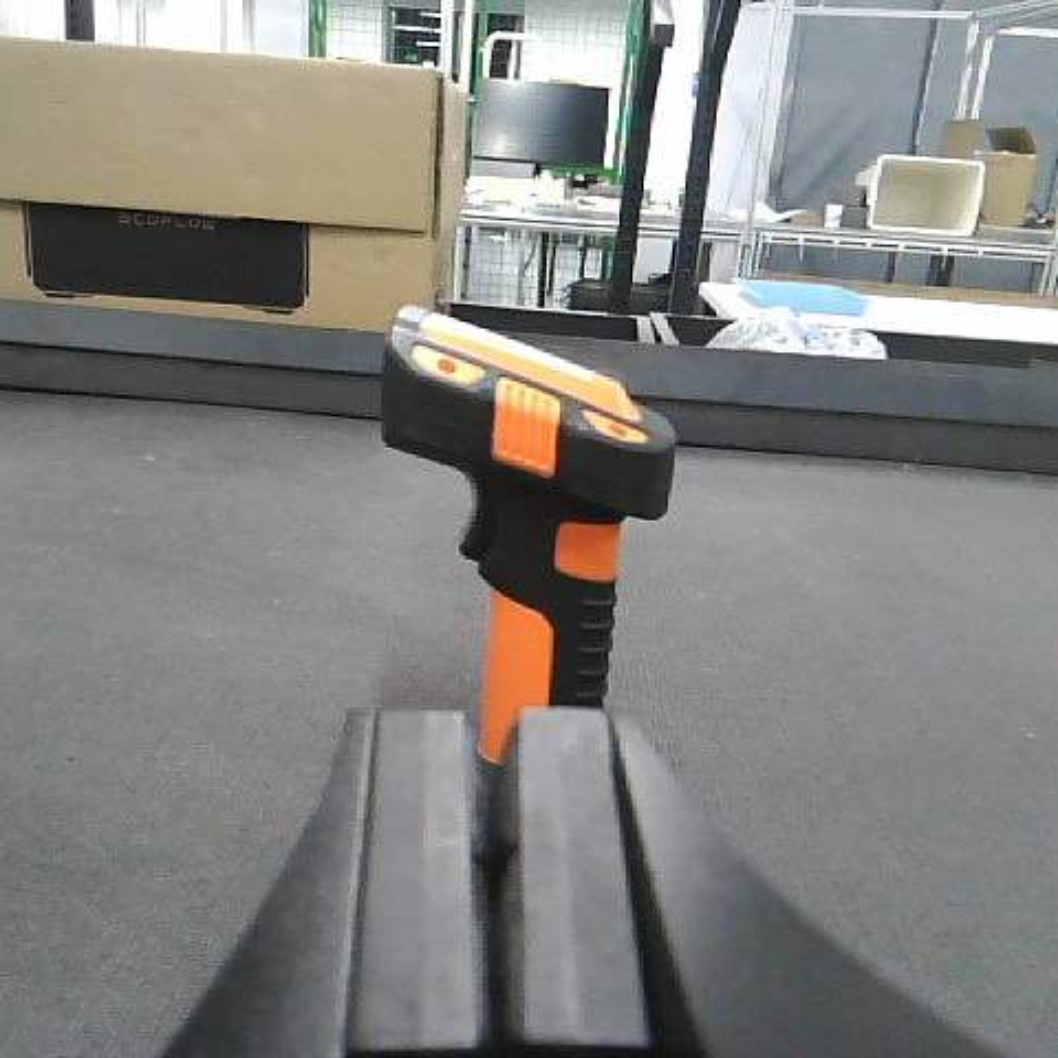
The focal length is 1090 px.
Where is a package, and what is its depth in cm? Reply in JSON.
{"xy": [124, 177], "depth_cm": 92.5}
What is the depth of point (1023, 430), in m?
0.910
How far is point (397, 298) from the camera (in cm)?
95.8
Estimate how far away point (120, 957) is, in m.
0.322
